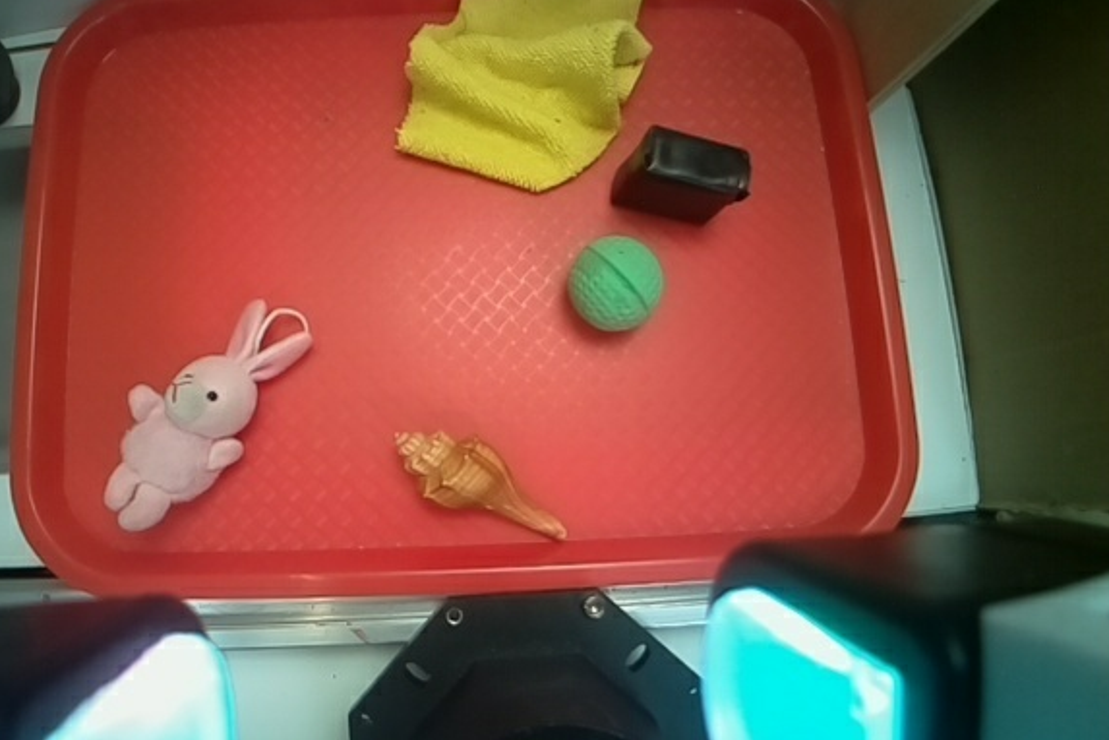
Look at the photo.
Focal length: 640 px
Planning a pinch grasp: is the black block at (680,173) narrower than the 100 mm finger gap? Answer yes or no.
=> yes
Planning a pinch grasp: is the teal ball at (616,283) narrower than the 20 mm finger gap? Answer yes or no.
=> no
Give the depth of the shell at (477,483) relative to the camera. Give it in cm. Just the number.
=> 26.7
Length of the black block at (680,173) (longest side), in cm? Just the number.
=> 5.8
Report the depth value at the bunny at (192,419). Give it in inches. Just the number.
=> 10.4
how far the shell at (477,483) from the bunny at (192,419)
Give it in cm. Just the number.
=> 12.1
